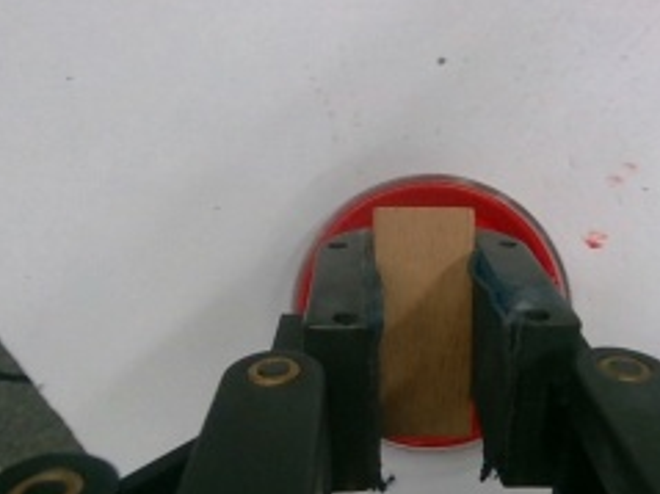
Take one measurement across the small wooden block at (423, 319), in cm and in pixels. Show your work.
Actual span ≈ 3.8 cm
Edges: (423, 208), (423, 434)
Apparent span = 434 − 208 = 226 px
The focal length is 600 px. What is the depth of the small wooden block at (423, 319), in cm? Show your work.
Depth = focal length × actual span ÷ apparent span = 600 × 3.8 ÷ 226 = 10.1 cm
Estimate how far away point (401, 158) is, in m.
0.185
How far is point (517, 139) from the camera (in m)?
0.180
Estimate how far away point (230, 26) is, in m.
0.192
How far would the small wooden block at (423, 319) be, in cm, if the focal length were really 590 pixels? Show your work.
Depth = focal length × actual span ÷ apparent span = 590 × 3.8 ÷ 226 = 9.9 cm
